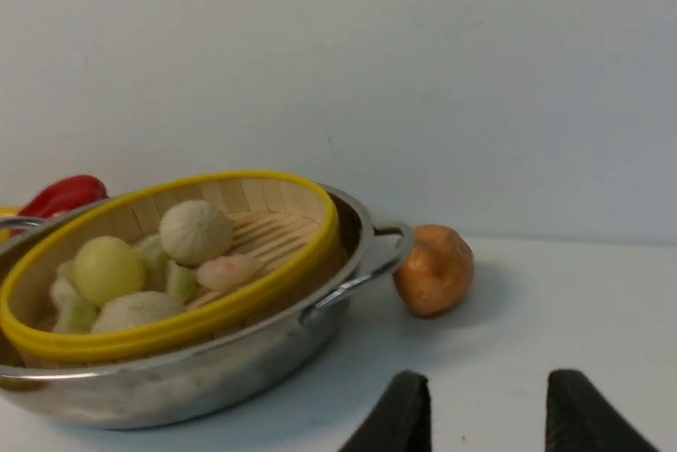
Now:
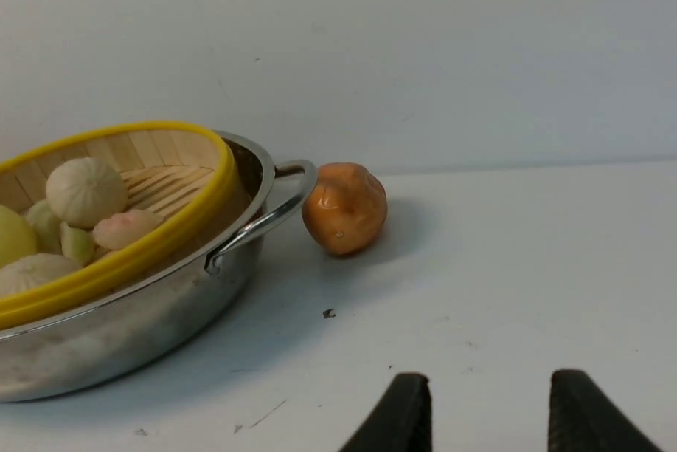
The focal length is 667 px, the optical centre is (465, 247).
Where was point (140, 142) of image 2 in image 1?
[250, 189]
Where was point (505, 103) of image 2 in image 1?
[600, 179]
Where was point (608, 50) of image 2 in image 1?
out of view
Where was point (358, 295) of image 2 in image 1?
[438, 359]
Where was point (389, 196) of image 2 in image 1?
[476, 262]
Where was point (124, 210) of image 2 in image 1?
[228, 251]
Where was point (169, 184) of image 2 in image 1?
[272, 230]
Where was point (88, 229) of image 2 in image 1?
[193, 267]
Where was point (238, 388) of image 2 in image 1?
[315, 443]
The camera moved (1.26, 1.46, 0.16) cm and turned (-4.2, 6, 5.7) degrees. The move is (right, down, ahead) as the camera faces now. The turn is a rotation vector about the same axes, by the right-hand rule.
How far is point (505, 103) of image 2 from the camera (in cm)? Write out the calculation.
In image 1: (600, 179)
Lens distortion: small
Corrected for the turn = (600, 179) rotated by (4.2, -6, -5.7) degrees = (520, 121)
Disparity in y = 121 − 103 = 18 px
Pixels from centre = 121 − 247 = -126 px
Depth = (focal length × move down − pixels from centre × move ahead) / disparity = (667 × 1.46 − (-126) × 0.16) / 18 = (973.82 − (-20.16)) / 18 = 993.98 / 18 = 55.2 cm
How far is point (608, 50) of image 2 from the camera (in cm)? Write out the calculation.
In image 1: out of view, so can't triangulate
Estimated depth ≈ 52.8 cm
